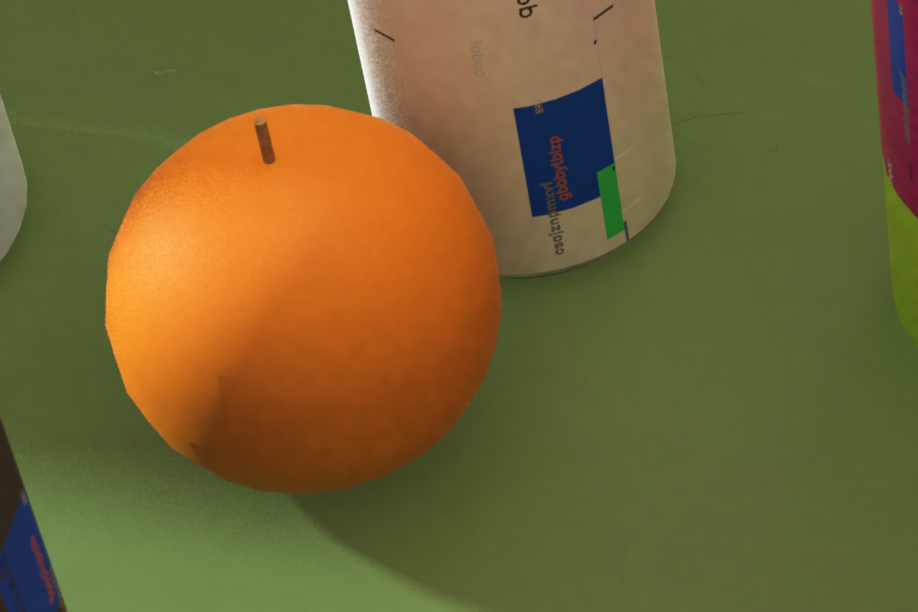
real distance the spot at pixel <500, 115> to the spot at pixel <409, 289> (centimetres)	6.4
camera depth of the spot at pixel <762, 29> (centimetres)	75.2
Distance (the spot at pixel <841, 81>, the spot at pixel <484, 112>) (centimetres)	11.2
